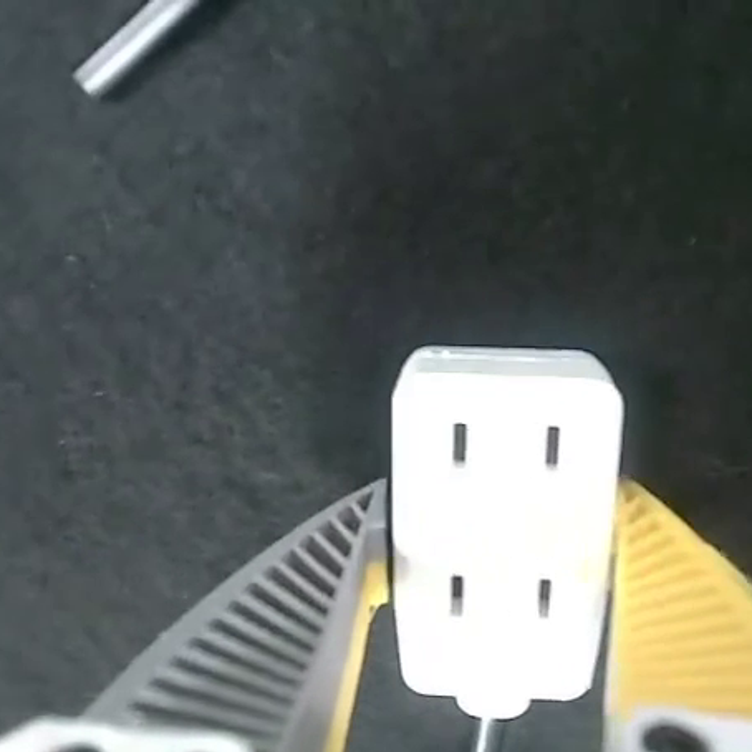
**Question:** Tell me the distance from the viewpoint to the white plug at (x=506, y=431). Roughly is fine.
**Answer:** 4 in

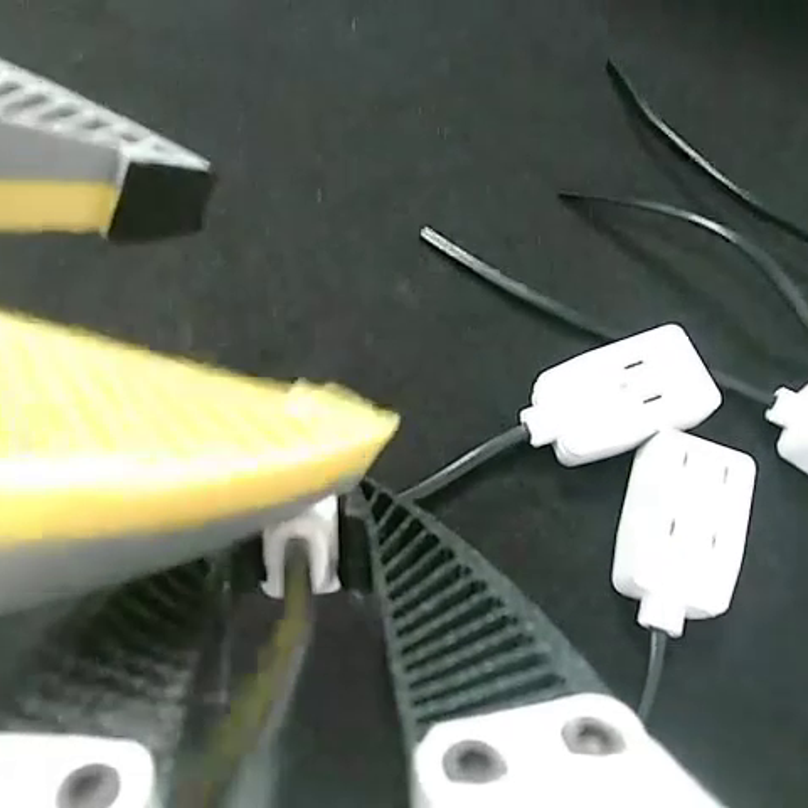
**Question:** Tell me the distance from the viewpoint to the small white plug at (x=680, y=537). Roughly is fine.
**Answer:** 8 in

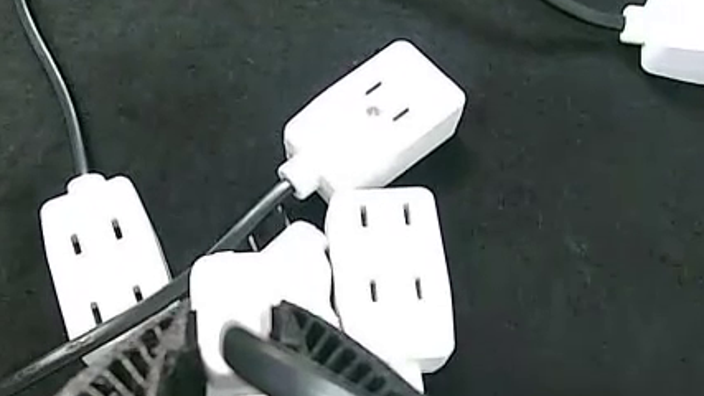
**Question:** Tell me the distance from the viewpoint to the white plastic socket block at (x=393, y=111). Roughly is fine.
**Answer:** 8 in

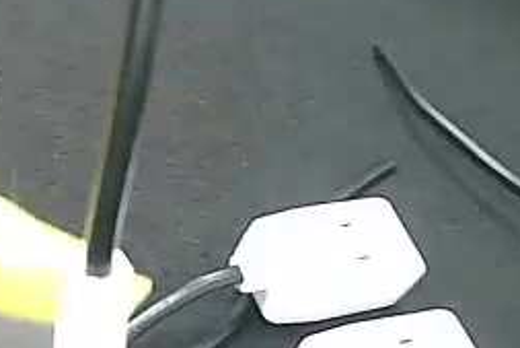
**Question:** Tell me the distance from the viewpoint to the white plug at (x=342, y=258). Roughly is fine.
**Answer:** 10 in

